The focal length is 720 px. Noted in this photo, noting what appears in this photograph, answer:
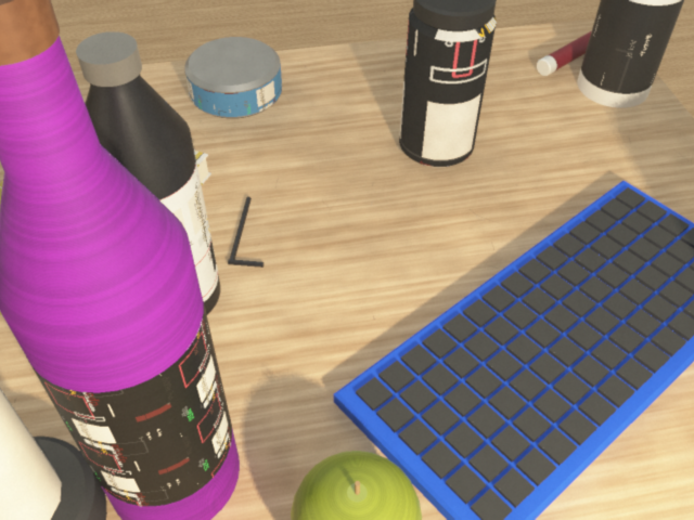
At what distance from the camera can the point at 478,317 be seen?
0.478 meters

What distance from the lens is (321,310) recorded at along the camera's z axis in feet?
1.649

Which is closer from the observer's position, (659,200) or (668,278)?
(668,278)

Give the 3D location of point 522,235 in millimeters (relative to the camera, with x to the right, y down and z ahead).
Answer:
(133, -19, 551)

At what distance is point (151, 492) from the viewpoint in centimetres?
35.6

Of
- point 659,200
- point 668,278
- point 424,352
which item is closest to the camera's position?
point 424,352

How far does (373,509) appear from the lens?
346 mm

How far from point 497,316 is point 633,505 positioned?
13.9 cm

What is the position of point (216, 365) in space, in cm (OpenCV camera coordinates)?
(-6.2, 5.0, 34.5)

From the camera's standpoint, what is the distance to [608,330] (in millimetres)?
472

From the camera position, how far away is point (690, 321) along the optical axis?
1.565 feet

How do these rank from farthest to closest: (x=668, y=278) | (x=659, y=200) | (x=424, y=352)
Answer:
(x=659, y=200)
(x=668, y=278)
(x=424, y=352)

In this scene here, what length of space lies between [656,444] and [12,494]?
1.168ft

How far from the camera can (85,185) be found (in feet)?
0.788

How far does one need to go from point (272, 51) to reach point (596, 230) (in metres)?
0.325

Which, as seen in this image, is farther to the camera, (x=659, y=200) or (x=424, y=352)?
(x=659, y=200)

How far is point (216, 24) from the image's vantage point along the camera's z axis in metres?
2.257

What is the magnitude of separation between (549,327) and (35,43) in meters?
0.364

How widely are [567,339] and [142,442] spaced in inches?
10.89

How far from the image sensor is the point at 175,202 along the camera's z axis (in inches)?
16.31

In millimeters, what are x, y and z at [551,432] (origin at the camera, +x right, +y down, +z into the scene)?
(119, 101, 422)

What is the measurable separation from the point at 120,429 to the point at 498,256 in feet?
1.045
